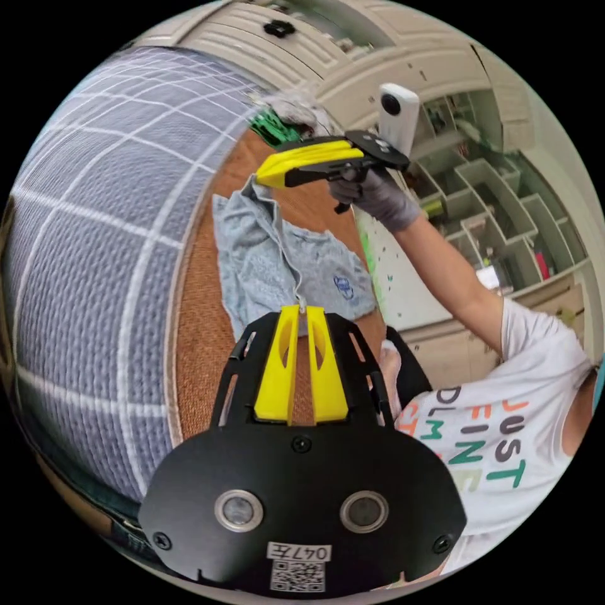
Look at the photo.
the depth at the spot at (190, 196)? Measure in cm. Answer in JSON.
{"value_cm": 38.5}
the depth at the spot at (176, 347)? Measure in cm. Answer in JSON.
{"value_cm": 29.0}
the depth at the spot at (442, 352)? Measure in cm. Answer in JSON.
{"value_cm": 240.2}
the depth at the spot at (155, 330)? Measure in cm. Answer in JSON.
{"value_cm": 27.0}
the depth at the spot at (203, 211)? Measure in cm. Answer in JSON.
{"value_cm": 41.0}
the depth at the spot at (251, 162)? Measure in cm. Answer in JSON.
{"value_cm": 63.0}
